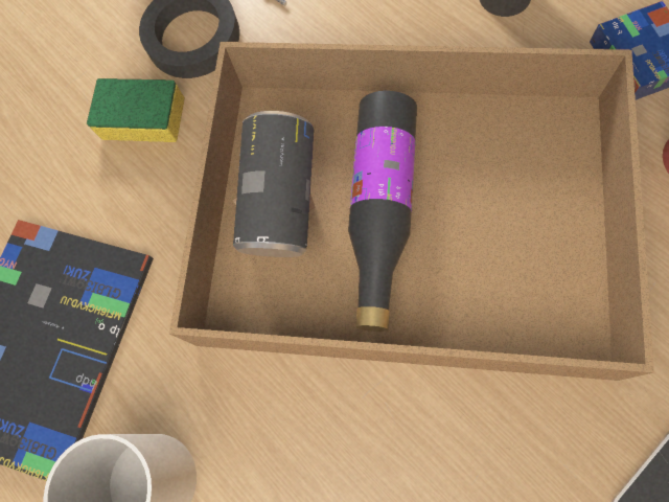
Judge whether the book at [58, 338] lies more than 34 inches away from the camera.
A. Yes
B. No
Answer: B
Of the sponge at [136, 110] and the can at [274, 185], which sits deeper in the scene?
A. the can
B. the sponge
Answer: B
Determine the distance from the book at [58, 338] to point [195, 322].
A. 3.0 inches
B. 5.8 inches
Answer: B
